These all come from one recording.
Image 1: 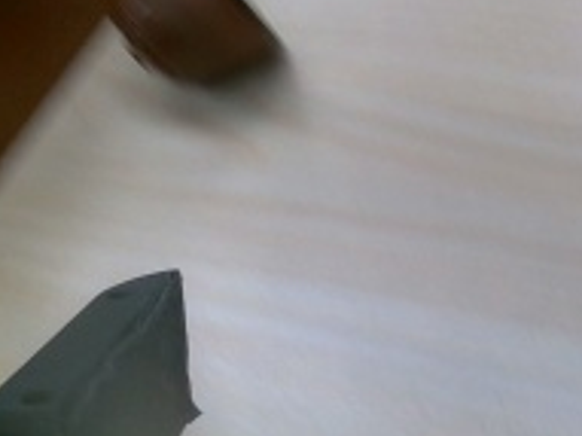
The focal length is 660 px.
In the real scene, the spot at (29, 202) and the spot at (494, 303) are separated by 136 millimetres, point to point.
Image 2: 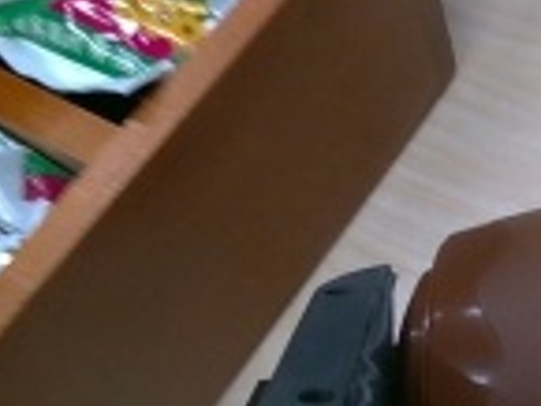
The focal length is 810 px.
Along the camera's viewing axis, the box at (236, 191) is 136 millimetres out.
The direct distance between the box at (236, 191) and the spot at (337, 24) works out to 33 millimetres.
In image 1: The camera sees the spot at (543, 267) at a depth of 155 millimetres.
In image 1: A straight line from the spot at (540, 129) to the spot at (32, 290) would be 144 millimetres long.
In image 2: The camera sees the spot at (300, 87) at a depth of 138 millimetres.
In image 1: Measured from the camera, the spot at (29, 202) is 202 millimetres away.
